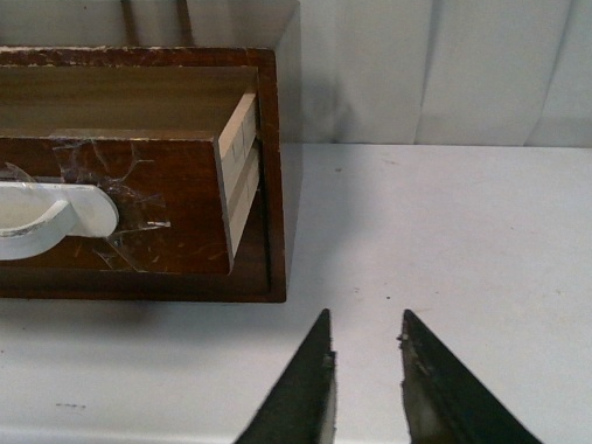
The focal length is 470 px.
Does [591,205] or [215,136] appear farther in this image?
[591,205]

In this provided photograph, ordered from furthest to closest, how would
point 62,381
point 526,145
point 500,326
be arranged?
point 526,145 > point 500,326 > point 62,381

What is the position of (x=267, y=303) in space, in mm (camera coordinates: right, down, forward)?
(-24, 70, 404)

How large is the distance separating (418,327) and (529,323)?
0.338 meters

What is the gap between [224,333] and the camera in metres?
0.374

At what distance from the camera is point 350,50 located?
59.3 centimetres

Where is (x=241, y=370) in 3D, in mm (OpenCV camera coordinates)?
(-40, 109, 342)

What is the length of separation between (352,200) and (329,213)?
0.038 metres

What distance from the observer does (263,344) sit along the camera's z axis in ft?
1.193

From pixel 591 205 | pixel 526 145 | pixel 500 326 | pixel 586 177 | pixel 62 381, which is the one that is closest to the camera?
pixel 62 381

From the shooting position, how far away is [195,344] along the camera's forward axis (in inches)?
14.40

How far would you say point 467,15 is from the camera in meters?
0.559

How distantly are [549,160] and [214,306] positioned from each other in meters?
0.504

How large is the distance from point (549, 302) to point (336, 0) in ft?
1.363

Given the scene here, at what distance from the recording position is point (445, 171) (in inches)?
23.92

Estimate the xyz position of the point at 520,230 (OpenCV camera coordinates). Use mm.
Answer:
(242, 10, 490)

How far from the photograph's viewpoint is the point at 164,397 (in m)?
0.326

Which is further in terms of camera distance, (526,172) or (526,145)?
(526,145)

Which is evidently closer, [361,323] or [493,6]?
[361,323]

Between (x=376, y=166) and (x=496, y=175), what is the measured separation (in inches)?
6.16

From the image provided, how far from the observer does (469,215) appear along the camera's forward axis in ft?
1.703

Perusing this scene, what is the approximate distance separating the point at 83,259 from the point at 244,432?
21.7 cm

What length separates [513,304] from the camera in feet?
1.303
